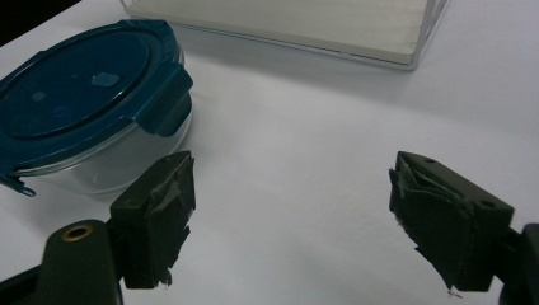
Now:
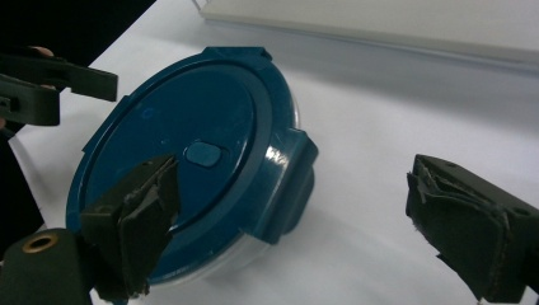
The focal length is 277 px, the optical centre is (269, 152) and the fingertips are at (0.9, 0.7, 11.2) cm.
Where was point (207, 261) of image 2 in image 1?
[86, 144]
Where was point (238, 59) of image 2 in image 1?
[144, 26]
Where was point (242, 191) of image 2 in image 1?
[131, 97]
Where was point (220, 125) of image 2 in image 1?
[121, 64]
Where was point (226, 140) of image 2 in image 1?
[125, 71]
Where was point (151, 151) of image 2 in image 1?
[61, 84]
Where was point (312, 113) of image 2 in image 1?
[207, 83]
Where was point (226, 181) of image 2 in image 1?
[119, 94]
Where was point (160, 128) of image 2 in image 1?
[73, 67]
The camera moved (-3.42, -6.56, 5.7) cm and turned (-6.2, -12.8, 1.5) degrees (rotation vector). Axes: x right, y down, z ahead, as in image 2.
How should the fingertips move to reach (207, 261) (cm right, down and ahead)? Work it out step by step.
Match in image 1: (86, 144)
Lens distortion: small
With the camera's turn undone = (86, 144) rotated by (6.2, 12.8, -1.5) degrees = (163, 120)
Parallax in y = 120 − 261 = -141 px
Pixels from centre = 120 − 152 = -32 px
Depth = (focal length × move down − pixels from centre × move ahead) ÷ parallax = (277 × (-6.56) − (-32) × 5.7) ÷ (-141) = (-1817.12 − (-182.4)) ÷ (-141) = -1634.72 ÷ (-141) = 11.6 cm
Right of the camera = (x − centre x) × depth ÷ focal length = (207 − 269) × 11.6 ÷ 277 = -2.6 cm
Down from the camera = (y − centre y) × depth ÷ focal length = (261 − 152) × 11.6 ÷ 277 = 4.6 cm
From the fingertips = (right, down, depth) − fingertips = (-2.6, 4.6, 11.6) − (0.9, 0.7, 11.2) = (-3.5, 3.9, 0.4) cm
If I closed now, would that point be between the fingertips? no
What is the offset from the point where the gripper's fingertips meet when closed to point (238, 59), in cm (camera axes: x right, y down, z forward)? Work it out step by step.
Match in image 1: (144, 26)
Lens distortion: small
With the camera's turn undone = (144, 26) rotated by (6.2, 12.8, -1.5) degrees = (205, 1)
Parallax in y = 1 − 59 = -58 px
Pixels from centre = 1 − 152 = -151 px
Depth = (focal length × move down − pixels from centre × move ahead) ÷ parallax = (277 × (-6.56) − (-151) × 5.7) ÷ (-58) = (-1817.12 − (-860.7)) ÷ (-58) = -956.42 ÷ (-58) = 16.5 cm
Right of the camera = (x − centre x) × depth ÷ focal length = (238 − 269) × 16.5 ÷ 277 = -1.8 cm
Down from the camera = (y − centre y) × depth ÷ focal length = (59 − 152) × 16.5 ÷ 277 = -5.5 cm
From the fingertips = (right, down, depth) − fingertips = (-1.8, -5.5, 16.5) − (0.9, 0.7, 11.2) = (-2.7, -6.2, 5.3) cm
If I closed now, would that point be between the fingertips? no
